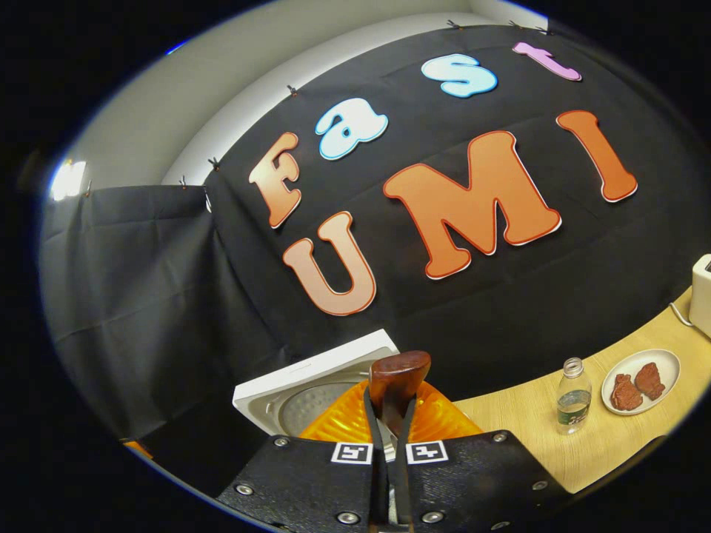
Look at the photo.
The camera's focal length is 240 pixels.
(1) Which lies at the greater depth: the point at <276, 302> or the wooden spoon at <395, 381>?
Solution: the point at <276, 302>
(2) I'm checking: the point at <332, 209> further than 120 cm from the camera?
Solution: no
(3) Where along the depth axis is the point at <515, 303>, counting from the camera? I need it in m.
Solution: 0.463 m
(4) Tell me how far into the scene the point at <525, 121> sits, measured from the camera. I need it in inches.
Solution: 14.1 in
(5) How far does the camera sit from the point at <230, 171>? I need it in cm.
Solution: 88.3 cm
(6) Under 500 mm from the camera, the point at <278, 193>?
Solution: no
